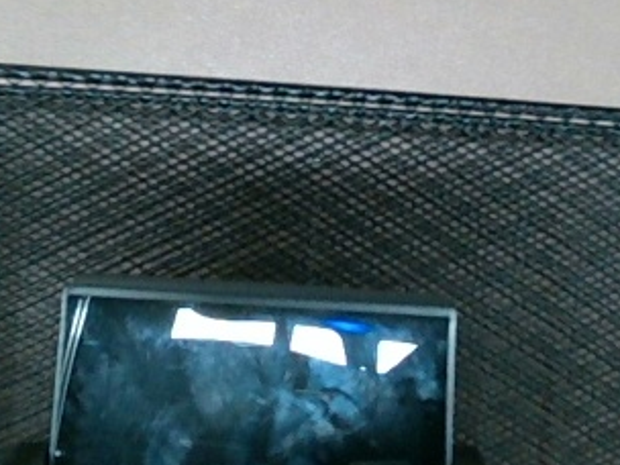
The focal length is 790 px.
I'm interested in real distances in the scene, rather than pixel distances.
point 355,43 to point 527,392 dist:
12.3 cm
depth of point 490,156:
24.8 cm
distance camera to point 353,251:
24.9 cm
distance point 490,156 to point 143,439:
14.9 cm
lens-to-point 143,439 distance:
14.4 cm
